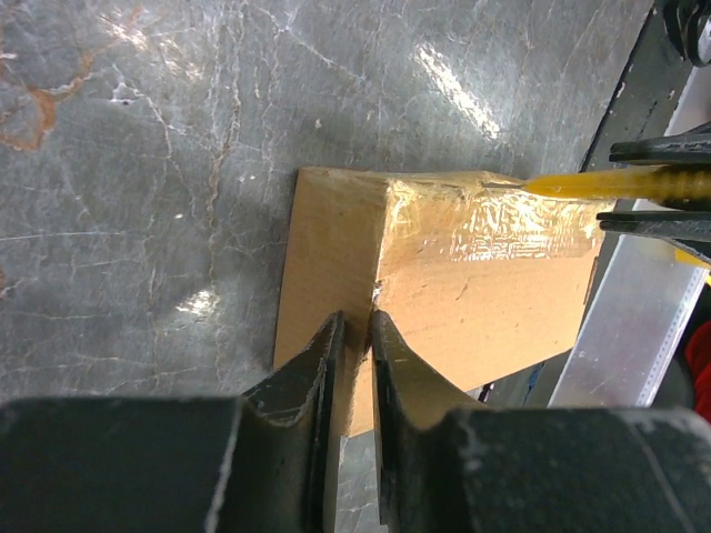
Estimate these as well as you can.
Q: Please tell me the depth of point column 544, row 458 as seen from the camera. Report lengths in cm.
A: 3 centimetres
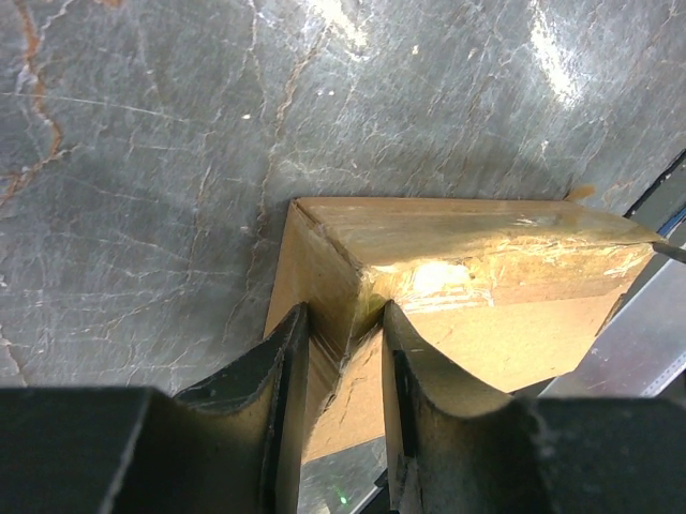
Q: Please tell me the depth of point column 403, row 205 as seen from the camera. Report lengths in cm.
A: 17 centimetres
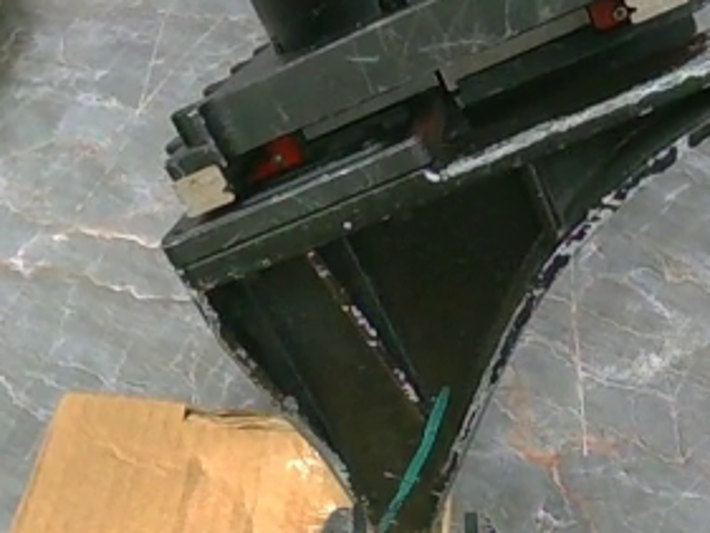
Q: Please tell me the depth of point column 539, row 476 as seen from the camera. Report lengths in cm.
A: 27 centimetres
